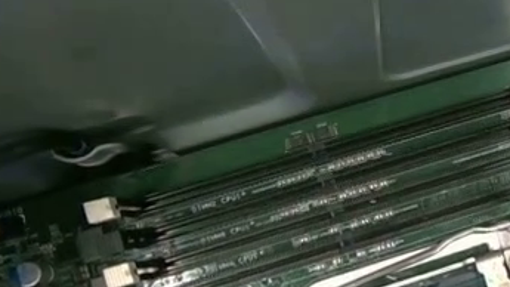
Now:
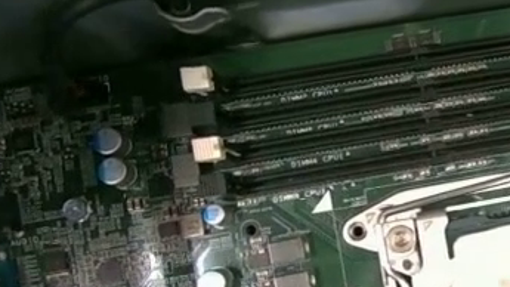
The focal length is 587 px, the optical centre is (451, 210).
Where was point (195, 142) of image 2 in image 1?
[106, 272]
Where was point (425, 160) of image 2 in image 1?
[335, 250]
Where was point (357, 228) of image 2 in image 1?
out of view
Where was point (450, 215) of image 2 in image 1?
out of view
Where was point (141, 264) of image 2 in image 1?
out of view
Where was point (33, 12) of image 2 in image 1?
out of view
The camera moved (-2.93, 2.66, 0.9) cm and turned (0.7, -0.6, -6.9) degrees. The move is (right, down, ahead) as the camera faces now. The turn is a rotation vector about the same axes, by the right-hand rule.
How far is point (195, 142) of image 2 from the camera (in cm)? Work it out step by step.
Match in image 1: (106, 272)
Lens distortion: small
Corrected for the turn = (106, 272) rotated by (-0.7, 0.6, 6.9) degrees = (109, 238)
Disparity in y = 238 − 142 = 96 px
Pixels from centre = 238 − 210 = 28 px
Depth = (focal length × move down − pixels from centre × move ahead) ÷ disparity = (587 × 2.66 − 28 × 0.9) ÷ 96 = (1561.42 − 25.2) ÷ 96 = 1536.22 ÷ 96 = 16.0 cm
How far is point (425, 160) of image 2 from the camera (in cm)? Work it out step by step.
Match in image 1: (335, 250)
Lens distortion: small
Corrected for the turn = (335, 250) rotated by (-0.7, 0.6, 6.9) degrees = (337, 243)
Disparity in x = 337 − 425 = -88 px
Pixels from centre = 337 − 451 = -114 px
Depth = (focal length × move right − pixels from centre × move ahead) ÷ disparity = (587 × (-2.93) − (-114) × 0.9) ÷ (-88) = (-1719.91 − (-102.6)) ÷ (-88) = -1617.31 ÷ (-88) = 18.4 cm
